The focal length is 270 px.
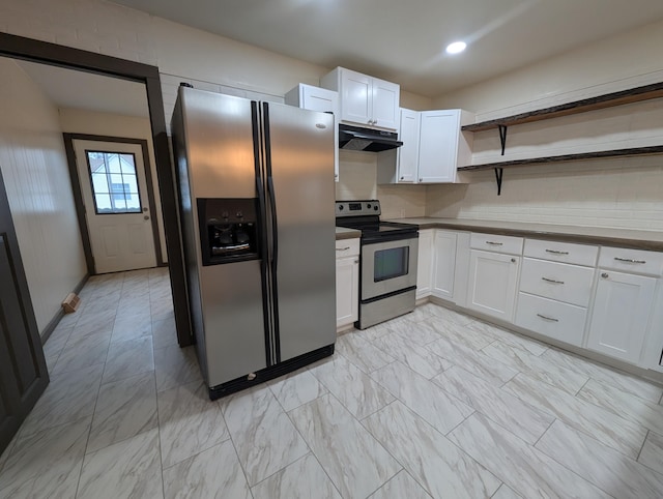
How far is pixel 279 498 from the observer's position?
1.14 m

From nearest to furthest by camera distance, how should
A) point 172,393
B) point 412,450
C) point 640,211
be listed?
point 412,450
point 172,393
point 640,211

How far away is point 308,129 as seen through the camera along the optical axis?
171cm

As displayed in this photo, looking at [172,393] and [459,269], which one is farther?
[459,269]

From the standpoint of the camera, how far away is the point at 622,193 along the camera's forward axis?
2232 millimetres

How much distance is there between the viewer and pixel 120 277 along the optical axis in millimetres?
4320

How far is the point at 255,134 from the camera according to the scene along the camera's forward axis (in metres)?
1.55

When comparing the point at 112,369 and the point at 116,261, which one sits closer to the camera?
the point at 112,369

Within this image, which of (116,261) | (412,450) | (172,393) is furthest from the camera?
(116,261)

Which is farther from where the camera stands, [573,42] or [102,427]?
[573,42]

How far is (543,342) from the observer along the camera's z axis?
2.30 metres

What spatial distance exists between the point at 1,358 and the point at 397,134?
3.27 m

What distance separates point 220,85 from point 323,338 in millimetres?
2124

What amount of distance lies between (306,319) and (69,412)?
1.48 metres

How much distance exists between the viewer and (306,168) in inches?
68.3

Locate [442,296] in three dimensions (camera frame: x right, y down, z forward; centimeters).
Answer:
(120, 51, 295)

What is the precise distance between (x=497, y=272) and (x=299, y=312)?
1822 mm

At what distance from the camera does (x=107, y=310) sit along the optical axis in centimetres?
310

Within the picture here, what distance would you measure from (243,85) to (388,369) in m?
2.51

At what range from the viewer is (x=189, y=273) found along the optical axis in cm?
208

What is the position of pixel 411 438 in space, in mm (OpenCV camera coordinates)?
(414, 975, 1417)

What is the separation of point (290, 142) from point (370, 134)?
117cm

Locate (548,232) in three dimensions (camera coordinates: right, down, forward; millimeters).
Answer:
(1658, -131, 2100)
